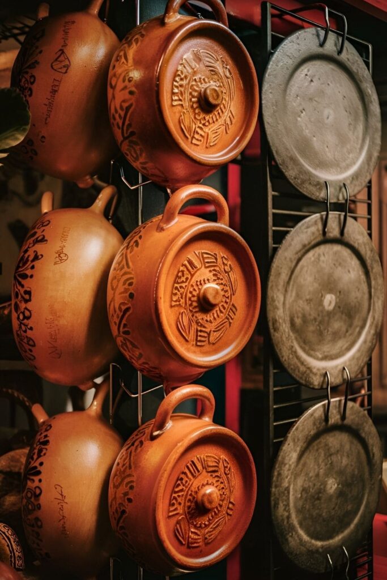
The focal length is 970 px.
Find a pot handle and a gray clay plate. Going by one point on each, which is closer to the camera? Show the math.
Pot handle: at (191, 195), depth ≈ 112.6 cm
Gray clay plate: at (320, 115), depth ≈ 141.8 cm
Depths: 112.6 < 141.8
Answer: pot handle
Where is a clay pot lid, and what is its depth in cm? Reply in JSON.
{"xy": [208, 92], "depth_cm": 113.1}
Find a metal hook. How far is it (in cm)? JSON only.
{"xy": [346, 394], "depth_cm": 143.4}
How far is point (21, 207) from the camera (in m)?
1.314
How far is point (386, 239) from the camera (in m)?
1.935
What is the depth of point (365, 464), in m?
1.492
